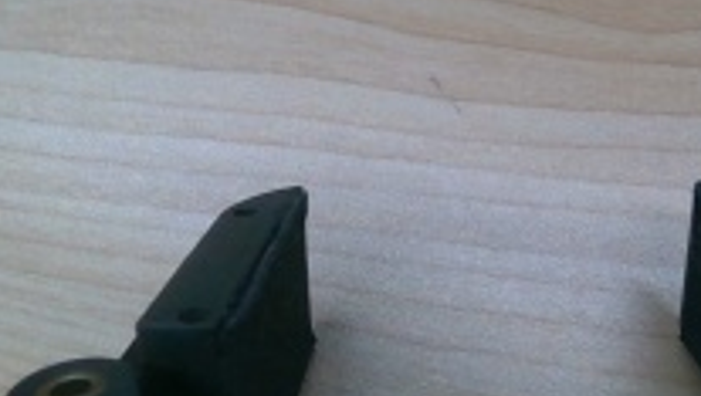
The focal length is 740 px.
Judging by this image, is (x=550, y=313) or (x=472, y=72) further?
(x=472, y=72)

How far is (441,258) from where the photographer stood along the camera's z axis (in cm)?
11.4

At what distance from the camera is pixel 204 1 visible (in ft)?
0.482

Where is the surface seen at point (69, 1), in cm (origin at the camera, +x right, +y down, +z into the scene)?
(-5.4, -3.8, 15.0)

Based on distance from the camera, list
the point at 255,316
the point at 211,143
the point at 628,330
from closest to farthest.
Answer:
1. the point at 255,316
2. the point at 628,330
3. the point at 211,143

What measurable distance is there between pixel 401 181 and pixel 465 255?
0.056 feet

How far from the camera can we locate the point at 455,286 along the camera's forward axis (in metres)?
0.112

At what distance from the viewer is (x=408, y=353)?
0.352ft

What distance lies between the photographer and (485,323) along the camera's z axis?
0.355ft

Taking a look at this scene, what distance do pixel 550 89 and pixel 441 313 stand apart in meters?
0.047

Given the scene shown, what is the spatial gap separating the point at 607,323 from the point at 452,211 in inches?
1.18

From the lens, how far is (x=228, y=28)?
0.143 meters

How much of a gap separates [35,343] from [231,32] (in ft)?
0.211

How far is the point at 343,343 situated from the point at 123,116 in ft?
0.191

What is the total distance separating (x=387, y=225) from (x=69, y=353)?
0.166 ft

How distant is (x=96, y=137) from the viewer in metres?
0.133

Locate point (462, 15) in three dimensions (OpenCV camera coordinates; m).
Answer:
(0.022, -0.035, 0.140)

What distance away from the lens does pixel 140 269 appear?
0.119 m

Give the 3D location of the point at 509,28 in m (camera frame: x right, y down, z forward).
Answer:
(0.030, -0.032, 0.137)

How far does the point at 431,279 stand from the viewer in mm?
113

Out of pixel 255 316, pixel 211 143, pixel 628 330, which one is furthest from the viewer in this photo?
pixel 211 143

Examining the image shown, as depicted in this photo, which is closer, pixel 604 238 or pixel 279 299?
pixel 279 299
